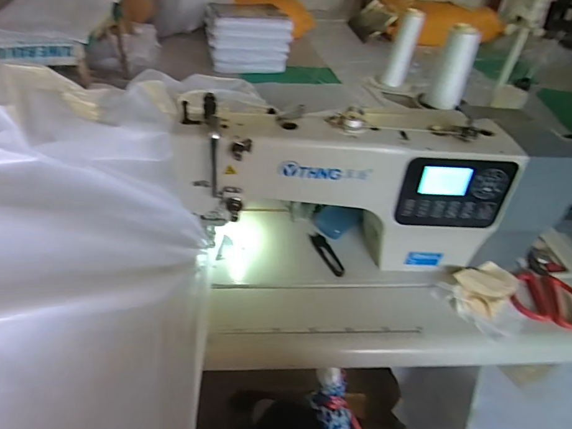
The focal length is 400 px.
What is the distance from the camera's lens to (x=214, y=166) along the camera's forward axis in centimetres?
49.3

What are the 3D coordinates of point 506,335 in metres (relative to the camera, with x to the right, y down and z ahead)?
(0.313, 0.172, 0.582)

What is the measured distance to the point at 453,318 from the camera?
603 millimetres

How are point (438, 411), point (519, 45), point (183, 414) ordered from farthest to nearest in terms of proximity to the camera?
1. point (438, 411)
2. point (519, 45)
3. point (183, 414)

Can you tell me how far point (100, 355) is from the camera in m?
0.492

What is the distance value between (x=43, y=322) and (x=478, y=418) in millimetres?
714

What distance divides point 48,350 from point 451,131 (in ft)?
1.936

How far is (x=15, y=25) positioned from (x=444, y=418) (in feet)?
7.870

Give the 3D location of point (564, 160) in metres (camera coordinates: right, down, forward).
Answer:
(0.427, -0.084, 0.631)

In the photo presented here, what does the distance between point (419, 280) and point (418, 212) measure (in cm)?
13.1

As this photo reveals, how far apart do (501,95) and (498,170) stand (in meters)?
0.403

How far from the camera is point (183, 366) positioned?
1.627 ft

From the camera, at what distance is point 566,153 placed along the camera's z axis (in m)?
0.624

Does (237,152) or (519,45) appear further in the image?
(519,45)

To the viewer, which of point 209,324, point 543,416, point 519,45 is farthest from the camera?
point 519,45

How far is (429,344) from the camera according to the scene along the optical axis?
0.569 m

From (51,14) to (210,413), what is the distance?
221.4 cm

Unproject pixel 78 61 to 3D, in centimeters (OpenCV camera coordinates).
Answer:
(-106.2, -78.1, 198.1)

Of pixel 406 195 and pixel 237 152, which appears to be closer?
pixel 237 152

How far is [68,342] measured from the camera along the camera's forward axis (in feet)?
1.604

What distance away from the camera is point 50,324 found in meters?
0.490

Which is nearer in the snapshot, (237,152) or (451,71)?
(237,152)

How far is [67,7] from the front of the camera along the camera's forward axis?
2209mm
